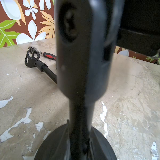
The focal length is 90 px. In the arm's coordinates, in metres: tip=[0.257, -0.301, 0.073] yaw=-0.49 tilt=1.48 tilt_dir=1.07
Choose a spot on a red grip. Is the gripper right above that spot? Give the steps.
Red grip: at (48, 55)
Where the gripper would land: (75, 156)
Gap right in the image ≈ -0.128 m
Gap up in the image ≈ 0.309 m
Image right, in the arm's axes = (cos(yaw), sin(yaw)) = (cos(-0.49), sin(-0.49)) = (0.882, -0.471)
Image up, in the arm's axes = (-sin(yaw), cos(yaw)) = (0.471, 0.882)
Move = gap right · image right + gap up · image up = -0.128 · (0.882, -0.471) + 0.309 · (0.471, 0.882) = (0.033, 0.333) m
Goal = tip + move = (0.257, -0.301) + (0.033, 0.333) = (0.290, 0.032) m
Distance to move = √(0.033² + 0.333²) = 0.335 m
Lined up (within 0.02 m)? 0.335 ≥ 0.02, so no
